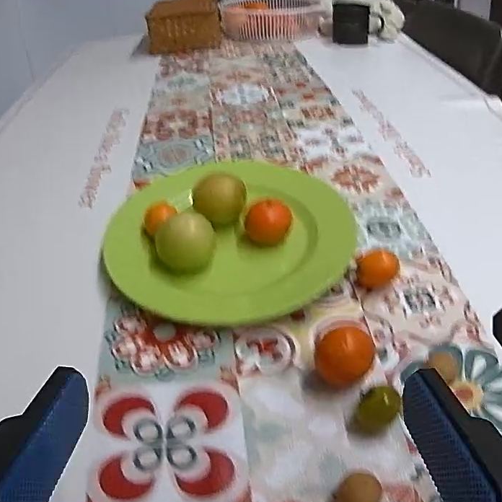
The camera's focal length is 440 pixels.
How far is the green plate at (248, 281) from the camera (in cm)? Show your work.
Actual span ≈ 21.4 cm
Opposite edges: (103, 243), (355, 243)
Span in pixels = 355 − 103 = 252 px
Distance from the camera = focal length × actual span ÷ span in pixels = 440 × 21.4 ÷ 252 = 37.4 cm
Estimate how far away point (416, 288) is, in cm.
34.2
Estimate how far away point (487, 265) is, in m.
0.355
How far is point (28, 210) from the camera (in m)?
0.461
